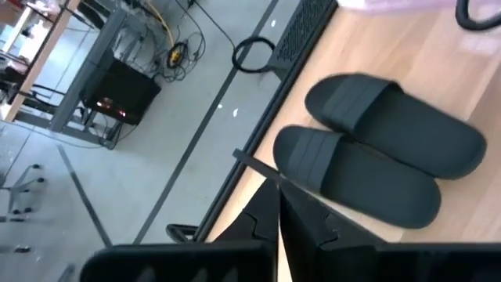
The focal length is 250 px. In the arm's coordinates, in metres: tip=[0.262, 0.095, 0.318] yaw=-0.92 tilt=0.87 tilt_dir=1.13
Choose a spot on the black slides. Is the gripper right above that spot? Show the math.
Black slides: pixel (376, 157)
Going straight down, the gripper lands at: (360, 228)
Gap right in the picture ≈ 0.034 m
Gap up in the picture ≈ 0.088 m
Picture right, in the arm's axes = (cos(yaw), sin(yaw)) = (cos(-0.92), sin(-0.92)) = (0.606, -0.796)
Picture up, in the arm's axes = (-sin(yaw), cos(yaw)) = (0.796, 0.606)
Move = gap right · picture right + gap up · picture up = 0.034 · (0.606, -0.796) + 0.088 · (0.796, 0.606) = (0.091, 0.026) m
Goal = tip + move = (0.262, 0.095) + (0.091, 0.026) = (0.353, 0.121) m
Distance to move = √(0.091² + 0.026²) = 0.095 m
Lined up (within 0.02 m)? 0.095 ≥ 0.02, so no
